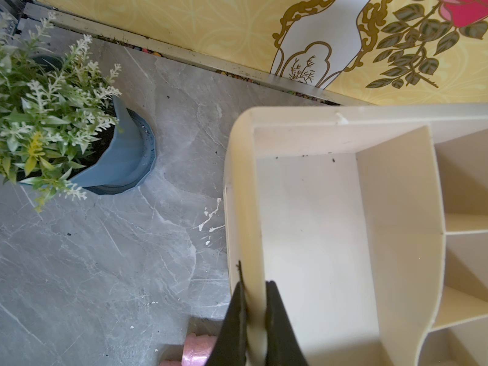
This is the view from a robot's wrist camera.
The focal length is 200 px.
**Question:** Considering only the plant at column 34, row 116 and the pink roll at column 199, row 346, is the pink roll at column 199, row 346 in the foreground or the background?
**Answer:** the background

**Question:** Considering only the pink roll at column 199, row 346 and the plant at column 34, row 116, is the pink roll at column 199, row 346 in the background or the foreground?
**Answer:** the background

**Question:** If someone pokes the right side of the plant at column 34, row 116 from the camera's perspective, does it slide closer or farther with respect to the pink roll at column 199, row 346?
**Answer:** farther

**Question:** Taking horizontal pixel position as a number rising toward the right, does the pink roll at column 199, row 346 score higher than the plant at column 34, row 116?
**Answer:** yes

